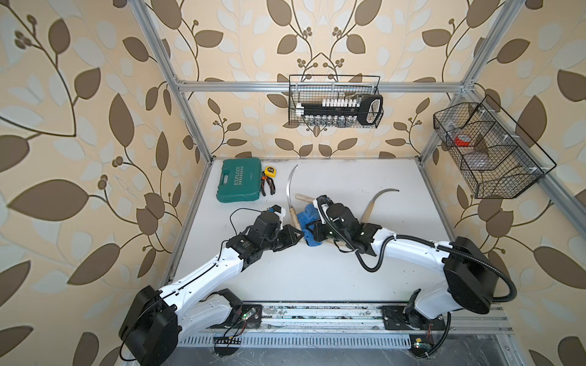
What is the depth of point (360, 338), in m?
0.72
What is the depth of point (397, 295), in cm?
81.0
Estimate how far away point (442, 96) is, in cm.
98.5
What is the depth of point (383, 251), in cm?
55.4
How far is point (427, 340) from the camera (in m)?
0.72
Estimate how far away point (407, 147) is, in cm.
120.0
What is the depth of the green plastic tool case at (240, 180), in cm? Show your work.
Actual span ≈ 21.2 cm
Edges: (219, 180), (261, 180)
Apparent span = 261 − 219 = 42 px
Focal length ≈ 220 px
Depth = focal length × actual span / apparent span = 220 × 21.2 / 42 = 111.0 cm
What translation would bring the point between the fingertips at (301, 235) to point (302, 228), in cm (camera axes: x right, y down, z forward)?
0.5, -2.4, 0.5
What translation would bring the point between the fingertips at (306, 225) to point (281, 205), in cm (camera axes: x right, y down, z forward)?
-9.0, -8.1, -5.1
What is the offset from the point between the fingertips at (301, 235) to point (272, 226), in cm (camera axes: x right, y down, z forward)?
-8.1, -6.9, -17.3
